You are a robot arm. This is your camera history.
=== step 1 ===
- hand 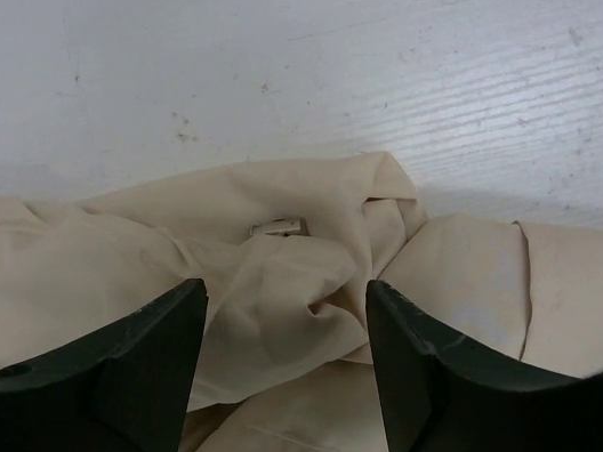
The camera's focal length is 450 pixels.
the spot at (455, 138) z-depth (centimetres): 19.0
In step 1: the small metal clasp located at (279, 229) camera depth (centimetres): 17.8
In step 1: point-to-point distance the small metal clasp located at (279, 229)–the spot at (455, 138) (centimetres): 8.5
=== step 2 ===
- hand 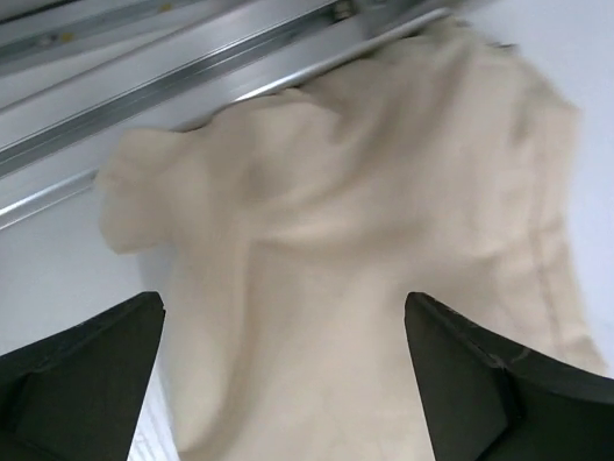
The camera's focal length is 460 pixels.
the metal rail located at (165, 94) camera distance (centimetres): 20.5
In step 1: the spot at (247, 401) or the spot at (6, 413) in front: spot at (6, 413)
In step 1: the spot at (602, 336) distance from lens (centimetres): 15.8
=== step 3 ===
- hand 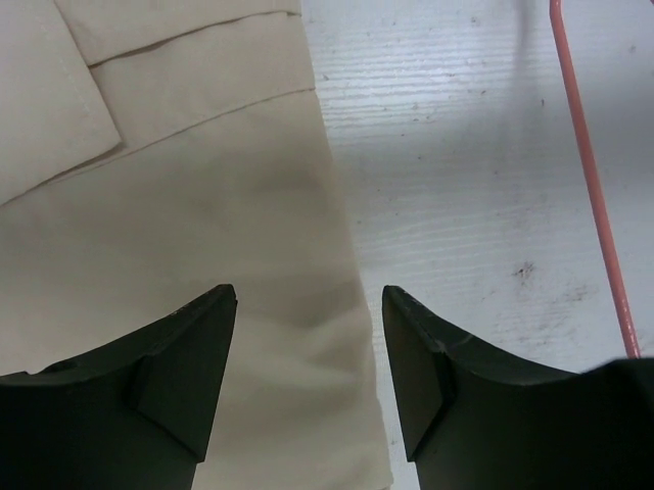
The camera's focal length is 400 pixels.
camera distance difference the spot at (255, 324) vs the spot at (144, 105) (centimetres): 2.8
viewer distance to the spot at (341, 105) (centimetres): 18.2
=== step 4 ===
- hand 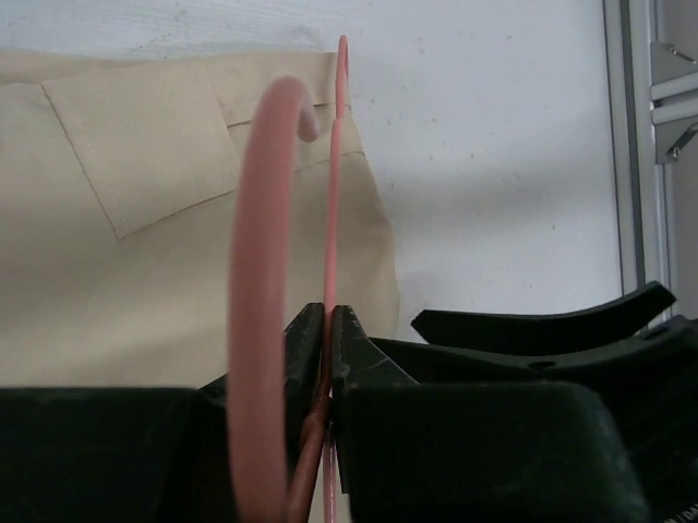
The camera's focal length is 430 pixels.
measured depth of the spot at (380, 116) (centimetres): 30.1
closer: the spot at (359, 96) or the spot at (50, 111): spot at (50, 111)
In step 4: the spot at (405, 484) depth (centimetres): 3.0
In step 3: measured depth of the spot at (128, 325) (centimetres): 18.2
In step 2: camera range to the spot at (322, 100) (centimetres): 25.9
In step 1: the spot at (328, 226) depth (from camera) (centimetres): 17.1
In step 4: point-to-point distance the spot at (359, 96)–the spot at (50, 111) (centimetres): 18.3
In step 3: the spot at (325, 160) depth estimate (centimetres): 17.2
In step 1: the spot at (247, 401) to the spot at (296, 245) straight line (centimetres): 6.4
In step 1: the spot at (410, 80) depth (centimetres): 19.1
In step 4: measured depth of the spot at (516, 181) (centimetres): 37.9
